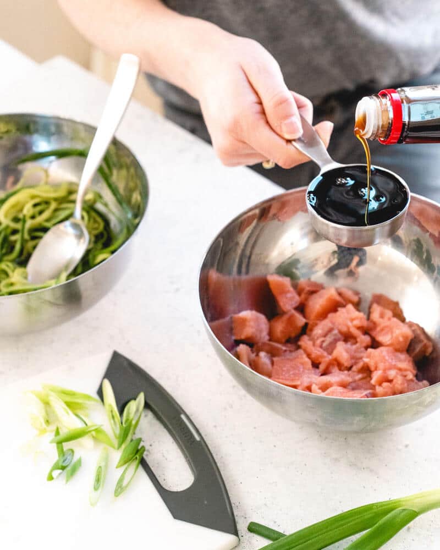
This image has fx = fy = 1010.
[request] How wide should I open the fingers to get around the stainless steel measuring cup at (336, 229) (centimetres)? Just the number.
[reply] 6.0
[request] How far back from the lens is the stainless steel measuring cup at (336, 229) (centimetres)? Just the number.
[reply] 63.1
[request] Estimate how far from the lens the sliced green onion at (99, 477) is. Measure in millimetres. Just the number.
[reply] 626
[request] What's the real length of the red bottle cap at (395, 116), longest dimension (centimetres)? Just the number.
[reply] 3.2
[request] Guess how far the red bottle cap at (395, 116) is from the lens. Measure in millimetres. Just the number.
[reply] 590
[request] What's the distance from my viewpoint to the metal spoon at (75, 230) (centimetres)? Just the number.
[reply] 77.4
